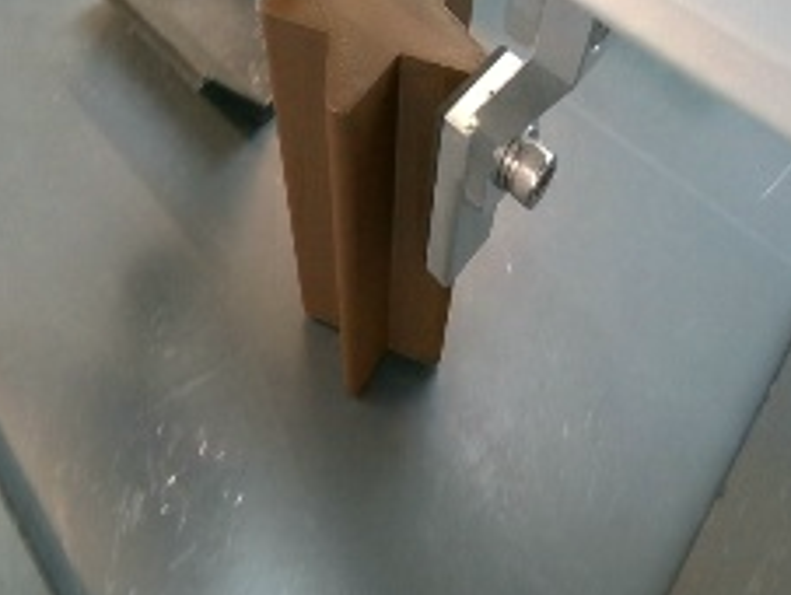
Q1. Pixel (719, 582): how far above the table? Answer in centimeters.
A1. It's 1.5 cm up.

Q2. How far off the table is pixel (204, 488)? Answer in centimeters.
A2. Its height is 0.0 cm.

